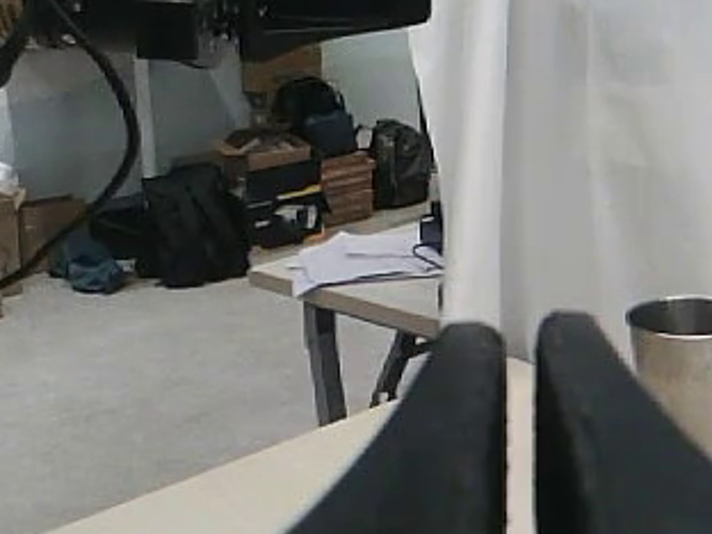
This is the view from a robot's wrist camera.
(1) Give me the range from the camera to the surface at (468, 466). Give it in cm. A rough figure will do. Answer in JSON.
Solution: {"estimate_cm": 9}
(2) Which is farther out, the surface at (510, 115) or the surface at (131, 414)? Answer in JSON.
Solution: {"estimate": "surface at (131, 414)"}
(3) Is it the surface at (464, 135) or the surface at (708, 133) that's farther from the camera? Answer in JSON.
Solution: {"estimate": "surface at (464, 135)"}
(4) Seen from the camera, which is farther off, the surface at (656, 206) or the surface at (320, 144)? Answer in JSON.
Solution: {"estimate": "surface at (320, 144)"}
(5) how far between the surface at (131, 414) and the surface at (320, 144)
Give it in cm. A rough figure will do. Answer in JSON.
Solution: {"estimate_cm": 156}
